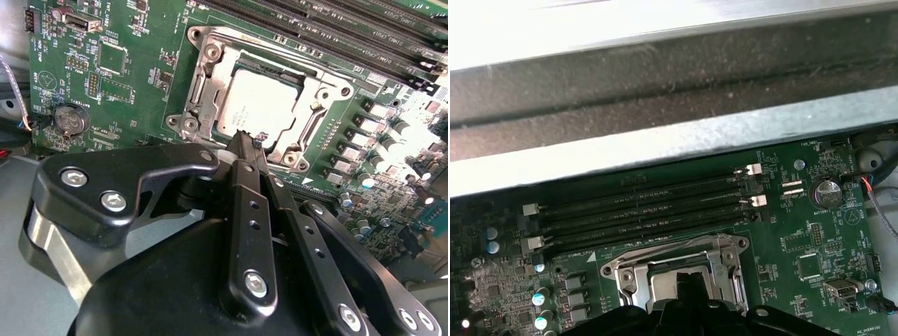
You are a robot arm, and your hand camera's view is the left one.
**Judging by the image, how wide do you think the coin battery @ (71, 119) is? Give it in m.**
0.024 m.

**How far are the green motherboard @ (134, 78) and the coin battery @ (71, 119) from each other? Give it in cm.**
5.3 cm.

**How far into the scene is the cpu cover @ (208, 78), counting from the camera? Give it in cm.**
16.2 cm.

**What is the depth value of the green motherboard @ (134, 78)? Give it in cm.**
17.1 cm.

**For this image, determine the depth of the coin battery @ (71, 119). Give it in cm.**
18.3 cm.

